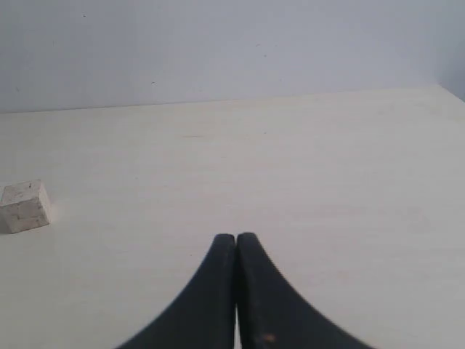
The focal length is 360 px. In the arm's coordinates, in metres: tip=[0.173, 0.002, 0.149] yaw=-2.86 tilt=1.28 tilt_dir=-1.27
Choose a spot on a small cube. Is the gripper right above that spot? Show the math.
Small cube: at (25, 206)
Spot straight below the gripper: below the picture
Offset right in the picture ≈ -0.228 m
Offset up in the picture ≈ 0.204 m
Picture right, in the arm's axes = (cos(yaw), sin(yaw)) = (cos(-2.86), sin(-2.86)) = (-0.961, -0.278)
Picture up, in the arm's axes = (-sin(yaw), cos(yaw)) = (0.278, -0.961)
Move = offset right × picture right + offset up × picture up = -0.228 × (-0.961, -0.278) + 0.204 × (0.278, -0.961) = (0.276, -0.133) m
Target = tip + move = (0.173, 0.002) + (0.276, -0.133) = (0.449, -0.131) m
Distance to move = √(0.276² + (-0.133)²) = 0.306 m
Lined up (within 0.02 m)? 0.306 ≥ 0.02, so no
